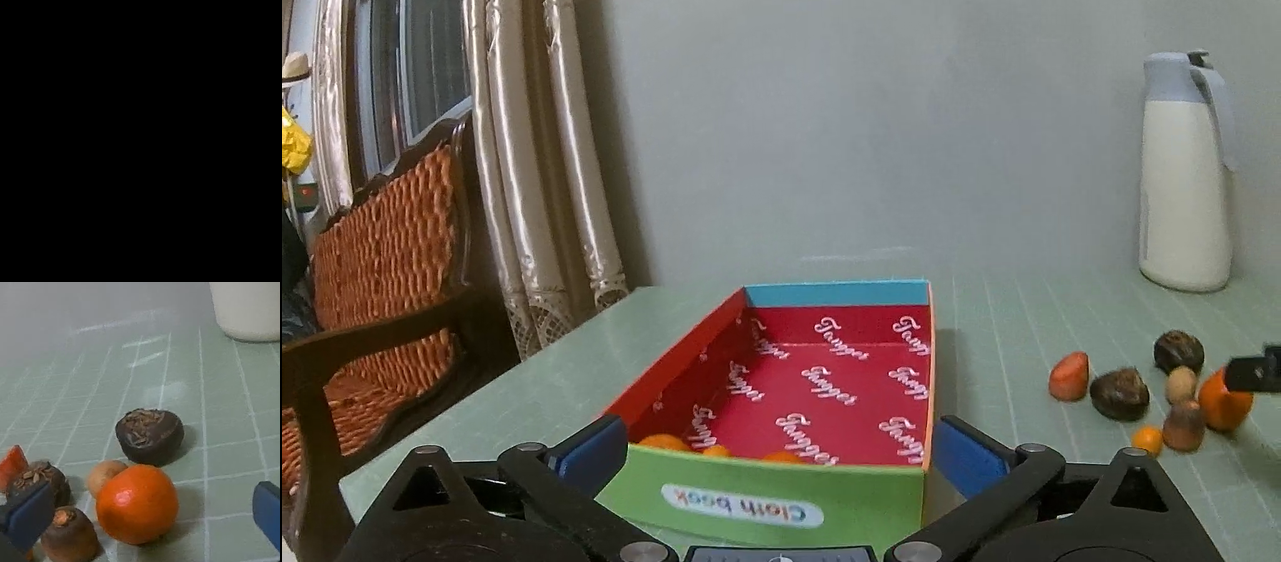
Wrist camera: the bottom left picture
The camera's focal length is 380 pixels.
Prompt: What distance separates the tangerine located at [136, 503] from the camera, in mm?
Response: 181 mm

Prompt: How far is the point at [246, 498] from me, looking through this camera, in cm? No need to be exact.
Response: 21 cm

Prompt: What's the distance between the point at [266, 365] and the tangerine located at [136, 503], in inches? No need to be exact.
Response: 9 in

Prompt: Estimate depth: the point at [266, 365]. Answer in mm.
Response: 346 mm

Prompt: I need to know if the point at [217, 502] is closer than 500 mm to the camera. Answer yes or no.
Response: yes

